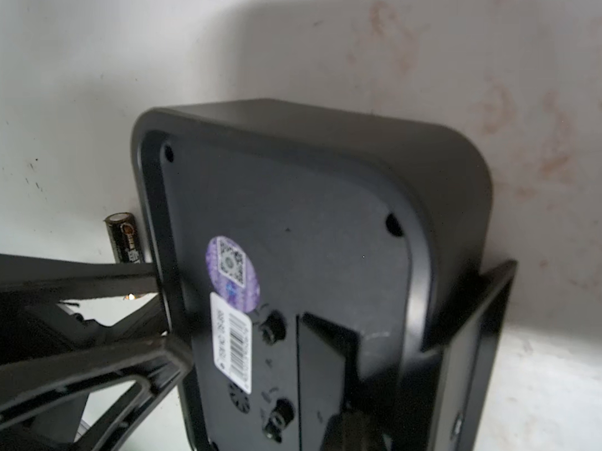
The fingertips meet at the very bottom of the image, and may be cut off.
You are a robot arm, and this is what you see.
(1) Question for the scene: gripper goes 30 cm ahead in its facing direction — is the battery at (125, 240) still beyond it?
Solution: Nope.
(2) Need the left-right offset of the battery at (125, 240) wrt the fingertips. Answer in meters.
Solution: Left by 0.123 m.
